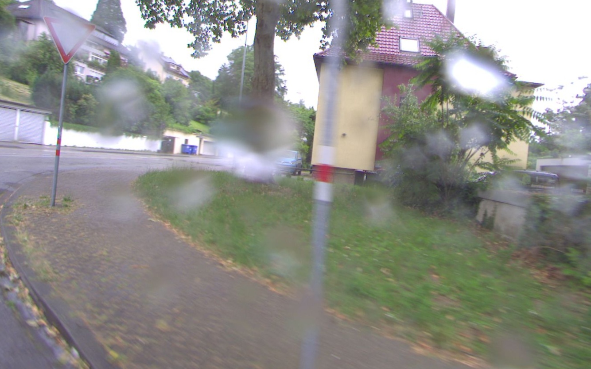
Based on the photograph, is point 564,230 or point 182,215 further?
point 182,215

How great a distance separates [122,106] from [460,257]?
4062cm

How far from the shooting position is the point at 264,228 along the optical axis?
745cm

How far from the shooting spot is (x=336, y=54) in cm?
240

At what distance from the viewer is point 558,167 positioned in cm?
2205

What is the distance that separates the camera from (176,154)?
55379 mm

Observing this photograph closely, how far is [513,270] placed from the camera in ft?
18.5

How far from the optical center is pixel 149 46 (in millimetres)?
8194

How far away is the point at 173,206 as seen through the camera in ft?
28.3

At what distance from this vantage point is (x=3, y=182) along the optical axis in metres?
10.6

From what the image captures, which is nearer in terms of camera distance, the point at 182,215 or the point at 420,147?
the point at 182,215

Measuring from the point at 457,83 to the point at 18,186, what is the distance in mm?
11933

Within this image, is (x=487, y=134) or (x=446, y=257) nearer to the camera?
(x=446, y=257)

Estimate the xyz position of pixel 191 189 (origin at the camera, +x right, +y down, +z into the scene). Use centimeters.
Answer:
(-247, 10, 1068)

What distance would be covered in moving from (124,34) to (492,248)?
7.47m

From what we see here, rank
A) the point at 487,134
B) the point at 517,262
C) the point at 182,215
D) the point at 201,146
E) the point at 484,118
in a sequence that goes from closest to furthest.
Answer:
1. the point at 517,262
2. the point at 182,215
3. the point at 484,118
4. the point at 487,134
5. the point at 201,146

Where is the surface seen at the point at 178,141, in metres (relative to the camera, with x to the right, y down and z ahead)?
(-15.82, -5.71, 60.41)

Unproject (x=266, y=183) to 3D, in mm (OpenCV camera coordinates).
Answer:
(-746, -39, 11619)

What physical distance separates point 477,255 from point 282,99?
37.7m

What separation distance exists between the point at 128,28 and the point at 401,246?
610 cm

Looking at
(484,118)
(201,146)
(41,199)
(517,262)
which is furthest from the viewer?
(201,146)

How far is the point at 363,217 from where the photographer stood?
353 inches

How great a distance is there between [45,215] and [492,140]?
11124mm
